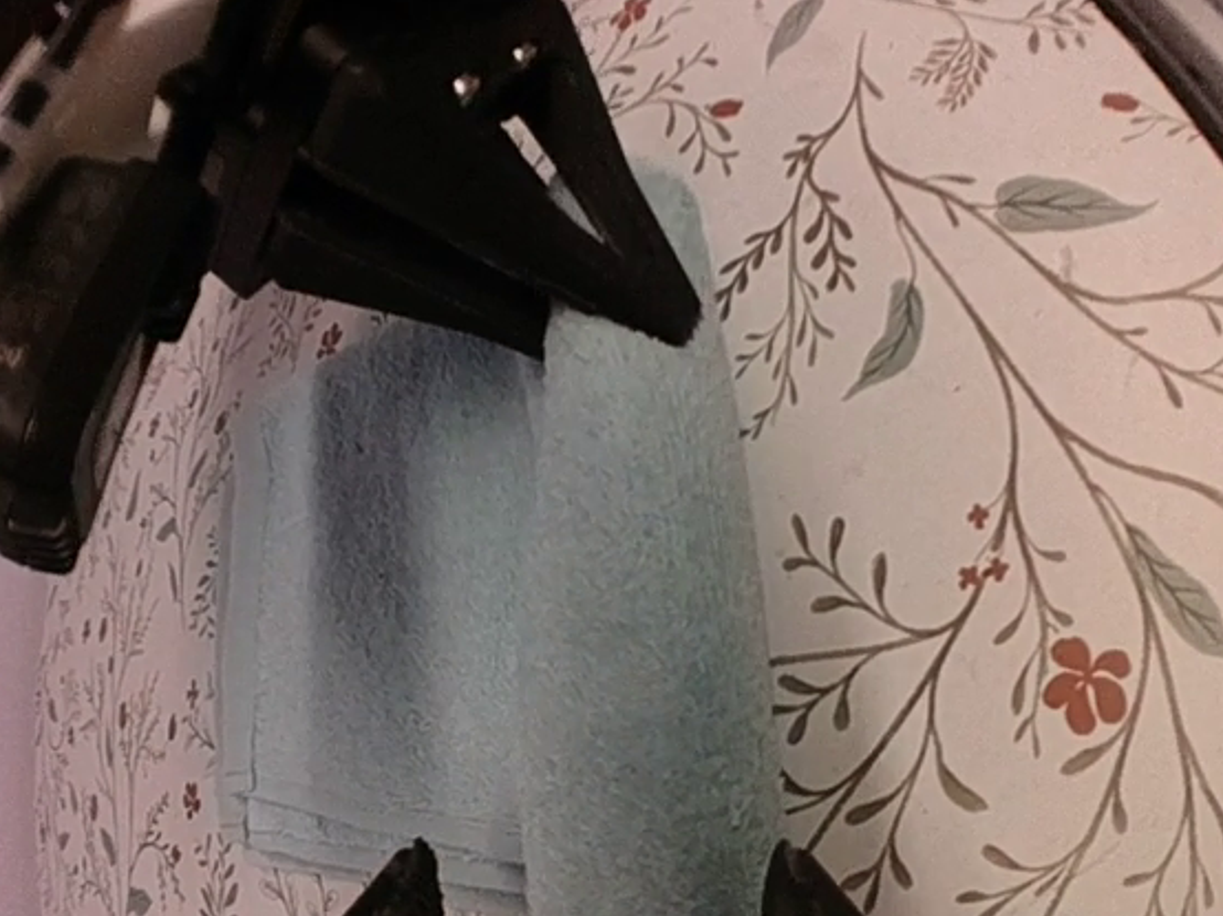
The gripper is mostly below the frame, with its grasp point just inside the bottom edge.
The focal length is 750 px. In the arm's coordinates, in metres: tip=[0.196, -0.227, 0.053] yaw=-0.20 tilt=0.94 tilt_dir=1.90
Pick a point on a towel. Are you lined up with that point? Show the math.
Towel: pixel (614, 811)
Where the gripper would land, going straight down: (661, 869)
Offset right in the picture: about -0.006 m
Offset up in the picture: about 0.009 m
Picture right, in the arm's axes = (cos(yaw), sin(yaw)) = (cos(-0.20), sin(-0.20)) = (0.980, -0.199)
Picture up, in the arm's axes = (-sin(yaw), cos(yaw)) = (0.199, 0.980)
Move = offset right * picture right + offset up * picture up = -0.006 * (0.980, -0.199) + 0.009 * (0.199, 0.980) = (-0.004, 0.010) m
Goal = tip + move = (0.196, -0.227) + (-0.004, 0.010) = (0.192, -0.217) m
Length of the move = sqrt((-0.004)^2 + 0.010^2) = 0.011 m
Lined up (within 0.02 m)? 0.011 < 0.02, so yes
